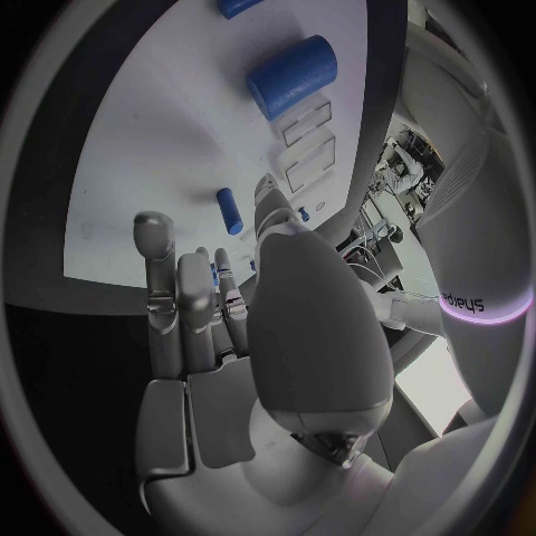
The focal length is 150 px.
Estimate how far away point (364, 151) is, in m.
0.202
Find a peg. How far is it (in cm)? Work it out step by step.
Location: (228, 211)
Edge pixels: (222, 189), (236, 233)
Size in pixels = √((236 - 222)² + (233 - 189)²) = 46 px
Physical size ≈ 3.8 cm
Distance = focal length × physical size / size in pixels = 150 × 3.8 / 46 = 12.4 cm
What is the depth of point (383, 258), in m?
1.222
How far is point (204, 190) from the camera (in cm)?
12.5
